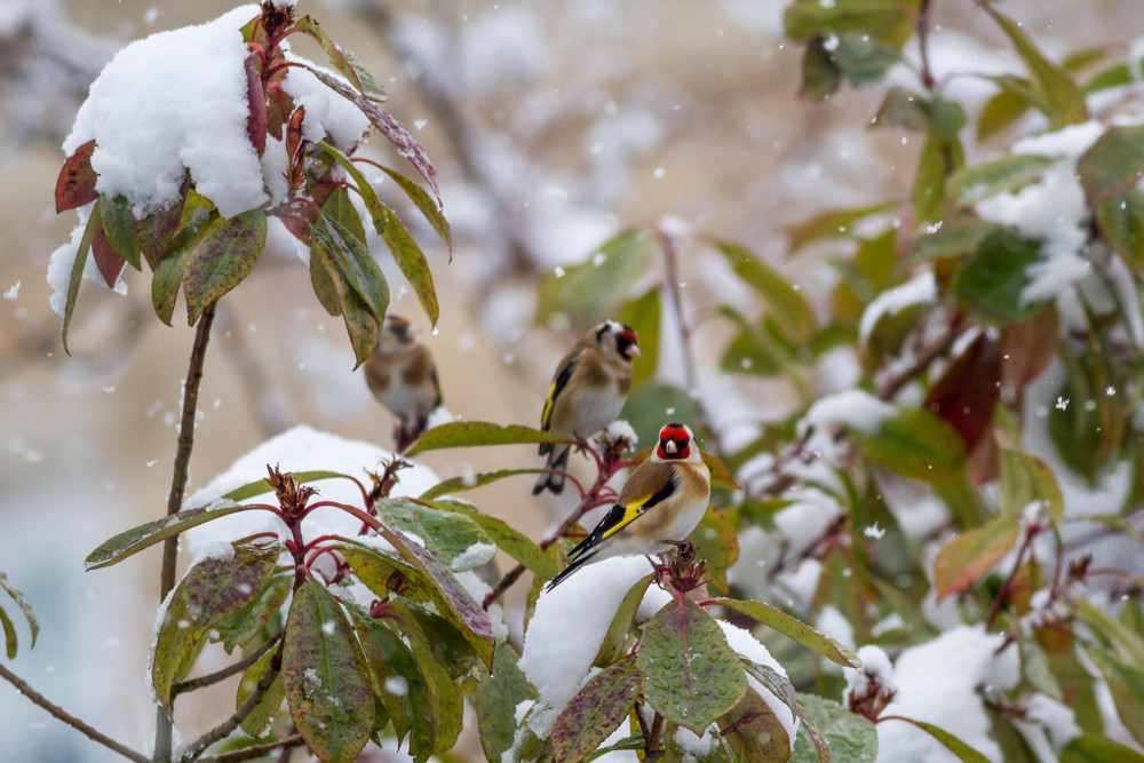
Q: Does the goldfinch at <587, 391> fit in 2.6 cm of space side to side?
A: No
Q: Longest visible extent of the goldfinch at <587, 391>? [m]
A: 0.134 m
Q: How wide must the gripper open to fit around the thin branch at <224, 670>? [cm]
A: 0.5 cm
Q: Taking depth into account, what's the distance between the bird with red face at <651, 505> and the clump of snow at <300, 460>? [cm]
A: 25.0 cm
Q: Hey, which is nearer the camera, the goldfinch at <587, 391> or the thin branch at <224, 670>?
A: The thin branch
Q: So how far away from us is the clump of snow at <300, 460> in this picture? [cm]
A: 88.6 cm
